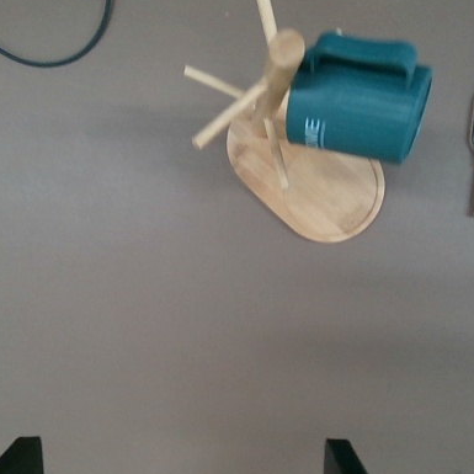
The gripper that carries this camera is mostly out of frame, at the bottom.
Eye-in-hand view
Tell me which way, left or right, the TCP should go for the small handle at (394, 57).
right

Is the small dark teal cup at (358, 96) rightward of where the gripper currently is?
yes

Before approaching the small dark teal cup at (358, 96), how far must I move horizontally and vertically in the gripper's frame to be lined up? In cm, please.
right 12.1 centimeters, then up 18.9 centimeters

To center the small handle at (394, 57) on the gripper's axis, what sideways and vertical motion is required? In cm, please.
right 13.8 centimeters, then up 20.8 centimeters

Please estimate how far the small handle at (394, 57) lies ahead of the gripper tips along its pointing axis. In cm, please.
18.8 centimeters

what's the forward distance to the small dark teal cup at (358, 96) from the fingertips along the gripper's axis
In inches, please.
8.4 inches

